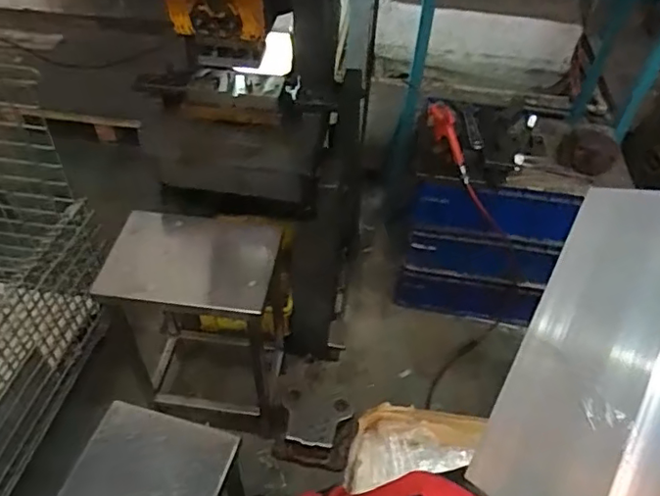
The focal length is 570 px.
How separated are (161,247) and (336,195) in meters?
0.461

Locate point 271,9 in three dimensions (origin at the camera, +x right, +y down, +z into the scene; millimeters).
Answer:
(-107, -438, 1043)

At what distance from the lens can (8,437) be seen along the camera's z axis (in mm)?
1123

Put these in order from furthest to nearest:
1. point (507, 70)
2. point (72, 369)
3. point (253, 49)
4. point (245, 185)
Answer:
point (507, 70) → point (72, 369) → point (245, 185) → point (253, 49)

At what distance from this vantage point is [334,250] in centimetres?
148.2

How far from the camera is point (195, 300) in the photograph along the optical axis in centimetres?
105.0

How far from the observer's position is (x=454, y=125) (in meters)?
1.241

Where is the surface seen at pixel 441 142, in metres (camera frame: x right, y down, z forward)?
(0.246, -0.233, 1.255)

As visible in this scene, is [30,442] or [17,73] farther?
[30,442]

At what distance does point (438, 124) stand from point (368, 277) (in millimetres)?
665

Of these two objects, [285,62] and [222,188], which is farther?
[285,62]

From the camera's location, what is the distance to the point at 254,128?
3.716 feet

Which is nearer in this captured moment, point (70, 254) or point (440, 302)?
point (70, 254)

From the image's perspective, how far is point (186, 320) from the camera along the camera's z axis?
4.870ft

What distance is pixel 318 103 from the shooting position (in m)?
1.119

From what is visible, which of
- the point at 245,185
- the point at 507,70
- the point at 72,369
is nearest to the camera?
the point at 245,185

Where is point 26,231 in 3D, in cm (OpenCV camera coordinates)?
(-74.1, -4.0, 138.8)

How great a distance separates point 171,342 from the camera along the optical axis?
1446mm

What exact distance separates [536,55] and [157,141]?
5.070 feet

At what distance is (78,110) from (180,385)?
1.080 meters

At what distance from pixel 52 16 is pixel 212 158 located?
1.731 m

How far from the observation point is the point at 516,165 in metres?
1.294

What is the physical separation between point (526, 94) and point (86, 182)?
5.122 ft
